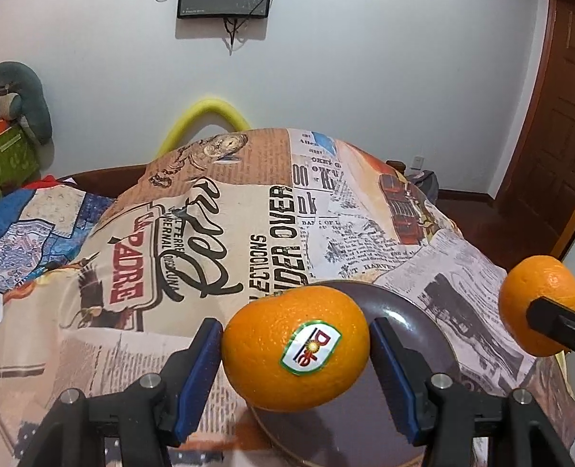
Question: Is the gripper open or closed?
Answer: The gripper's fingers are held apart with an orange between them, so it isn't fully closed.

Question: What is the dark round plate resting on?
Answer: A fabric cover printed with words and pictures

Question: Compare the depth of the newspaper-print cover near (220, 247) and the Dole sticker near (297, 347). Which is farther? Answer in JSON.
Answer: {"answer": "newspaper-print cover"}

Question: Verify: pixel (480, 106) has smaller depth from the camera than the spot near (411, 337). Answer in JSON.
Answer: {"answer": false}

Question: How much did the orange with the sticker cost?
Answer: The photo doesn't show what the orange cost, so I can't tell.

